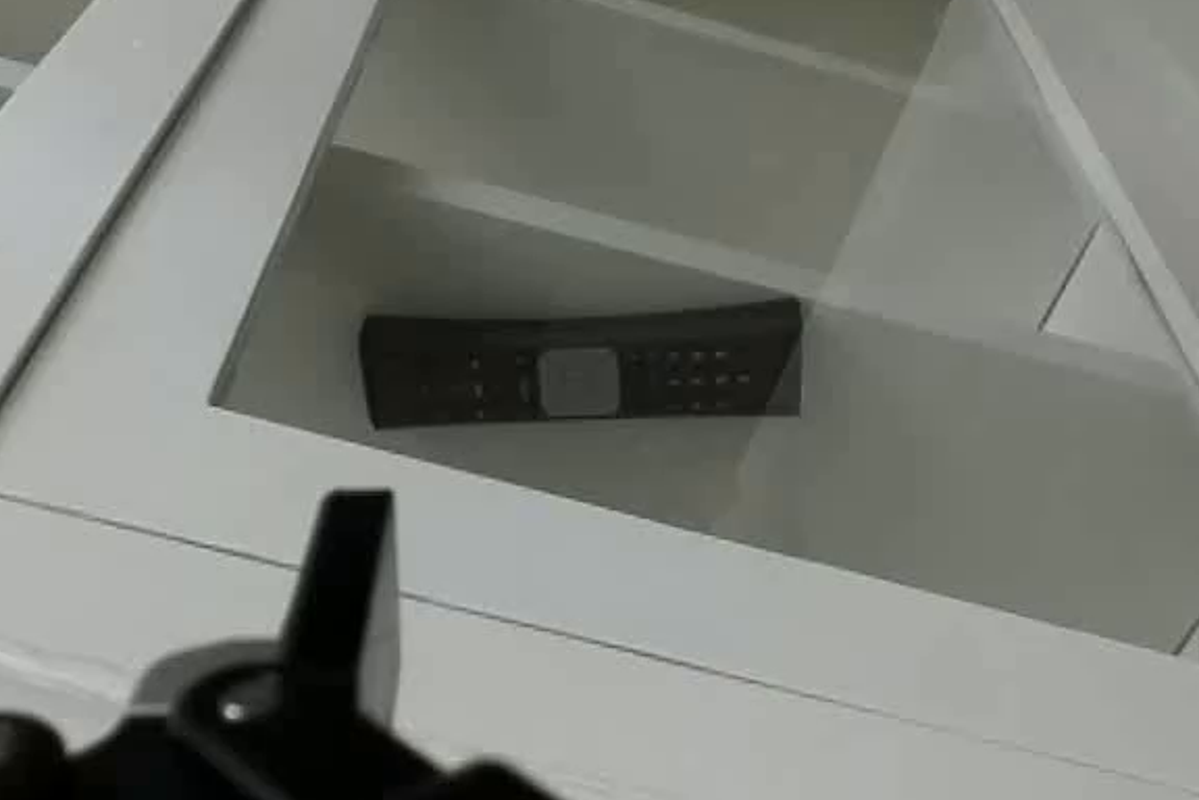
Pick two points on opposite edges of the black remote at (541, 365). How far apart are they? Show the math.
Physical span ≈ 16.1 cm
Edges: (364, 372), (796, 357)
Span in the image = √((796 - 364)² + (372 - 357)²) = 432 px
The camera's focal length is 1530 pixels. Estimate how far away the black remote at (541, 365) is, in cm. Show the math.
Distance = focal length × physical span / span in the image = 1530 × 16.1 / 432 = 57.0 cm
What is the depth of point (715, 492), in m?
0.591
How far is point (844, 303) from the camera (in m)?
0.552
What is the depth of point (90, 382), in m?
0.376
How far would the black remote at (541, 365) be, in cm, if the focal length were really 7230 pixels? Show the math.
Distance = focal length × physical span / span in the image = 7230 × 16.1 / 432 = 269.5 cm
